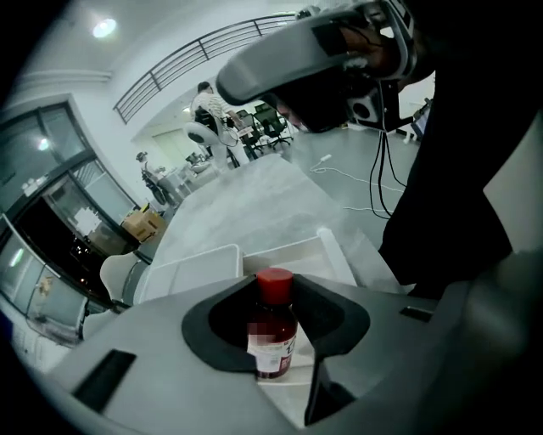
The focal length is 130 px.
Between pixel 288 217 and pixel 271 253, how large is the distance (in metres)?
0.146

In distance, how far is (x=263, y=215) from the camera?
1.299 ft

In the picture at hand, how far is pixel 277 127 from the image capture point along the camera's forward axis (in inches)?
109.79

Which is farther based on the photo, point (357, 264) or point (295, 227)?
point (295, 227)

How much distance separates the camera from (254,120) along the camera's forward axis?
280.0 cm

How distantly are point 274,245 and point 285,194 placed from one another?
19.8cm

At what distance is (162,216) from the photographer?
3.164 m

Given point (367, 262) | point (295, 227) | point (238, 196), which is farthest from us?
point (238, 196)

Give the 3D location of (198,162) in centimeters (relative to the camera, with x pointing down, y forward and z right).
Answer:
(-244.4, 538.5, -359.8)

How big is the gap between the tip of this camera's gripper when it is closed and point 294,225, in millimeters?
231

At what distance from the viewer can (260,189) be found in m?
0.512

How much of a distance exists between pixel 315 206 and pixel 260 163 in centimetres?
48.1

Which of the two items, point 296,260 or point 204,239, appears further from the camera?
point 204,239

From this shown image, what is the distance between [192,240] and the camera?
42.6 centimetres

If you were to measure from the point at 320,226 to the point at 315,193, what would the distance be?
0.439 feet

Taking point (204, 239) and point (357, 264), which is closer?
point (357, 264)

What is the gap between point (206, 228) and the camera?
17.57 inches

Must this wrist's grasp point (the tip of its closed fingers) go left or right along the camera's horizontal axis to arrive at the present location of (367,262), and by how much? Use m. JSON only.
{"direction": "right", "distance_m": 0.171}

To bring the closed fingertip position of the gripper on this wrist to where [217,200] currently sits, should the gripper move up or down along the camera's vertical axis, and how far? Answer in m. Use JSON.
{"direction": "up", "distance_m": 0.114}

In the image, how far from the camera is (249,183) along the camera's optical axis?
22.66 inches

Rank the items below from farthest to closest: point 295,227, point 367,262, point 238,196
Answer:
point 238,196 > point 295,227 > point 367,262

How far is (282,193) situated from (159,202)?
3715mm

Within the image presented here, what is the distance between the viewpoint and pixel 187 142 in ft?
17.832

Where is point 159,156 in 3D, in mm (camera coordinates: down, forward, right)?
(-2290, 3896, -4548)

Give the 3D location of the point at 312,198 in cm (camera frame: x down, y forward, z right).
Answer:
(-4.8, 38.6, 12.0)

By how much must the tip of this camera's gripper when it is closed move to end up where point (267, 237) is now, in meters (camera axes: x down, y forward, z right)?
(0.008, 0.223, -0.024)

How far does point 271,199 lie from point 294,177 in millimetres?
142
